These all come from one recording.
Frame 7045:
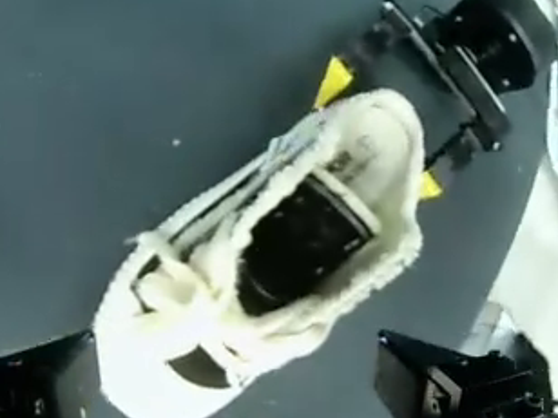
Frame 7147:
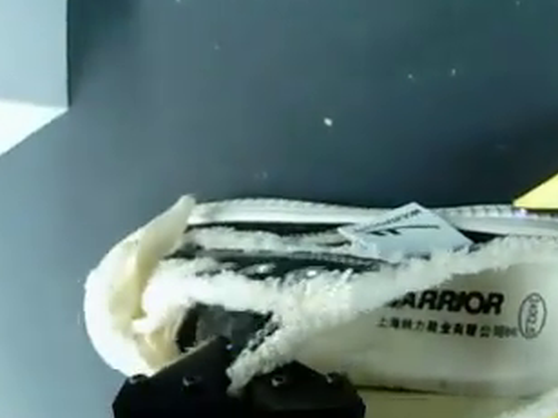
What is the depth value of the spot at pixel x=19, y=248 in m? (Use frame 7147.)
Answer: 0.302
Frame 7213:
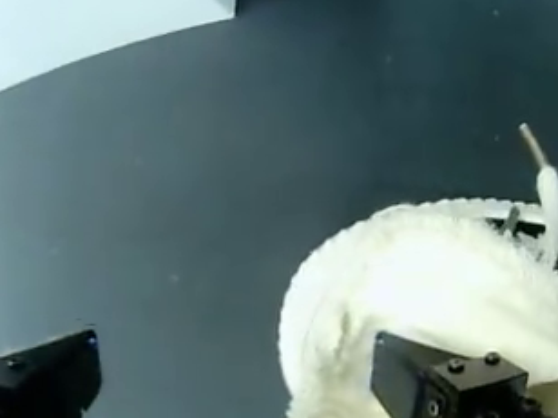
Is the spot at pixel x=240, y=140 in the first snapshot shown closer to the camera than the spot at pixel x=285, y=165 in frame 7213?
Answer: no
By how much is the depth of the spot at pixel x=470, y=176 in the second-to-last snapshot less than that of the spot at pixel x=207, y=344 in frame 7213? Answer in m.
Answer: 0.031
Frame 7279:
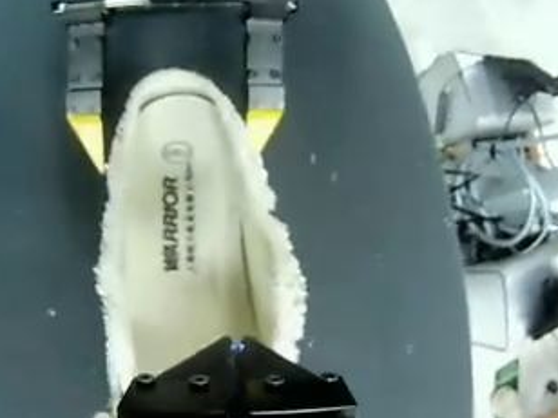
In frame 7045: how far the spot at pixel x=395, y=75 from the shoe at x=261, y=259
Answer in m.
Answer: 0.228
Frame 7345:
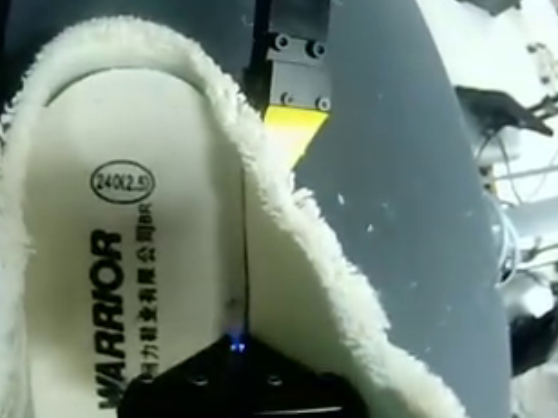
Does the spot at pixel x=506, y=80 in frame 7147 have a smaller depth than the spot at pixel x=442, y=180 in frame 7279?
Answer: yes
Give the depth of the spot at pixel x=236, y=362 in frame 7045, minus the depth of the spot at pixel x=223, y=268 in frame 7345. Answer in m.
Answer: 0.062
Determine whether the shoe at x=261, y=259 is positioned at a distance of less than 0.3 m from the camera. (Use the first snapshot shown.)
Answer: yes
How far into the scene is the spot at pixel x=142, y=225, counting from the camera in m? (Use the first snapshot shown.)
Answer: 0.228
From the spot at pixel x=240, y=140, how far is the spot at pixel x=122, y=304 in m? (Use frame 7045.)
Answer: 0.136
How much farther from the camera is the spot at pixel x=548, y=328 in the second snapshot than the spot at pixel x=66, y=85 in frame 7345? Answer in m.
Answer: 0.024
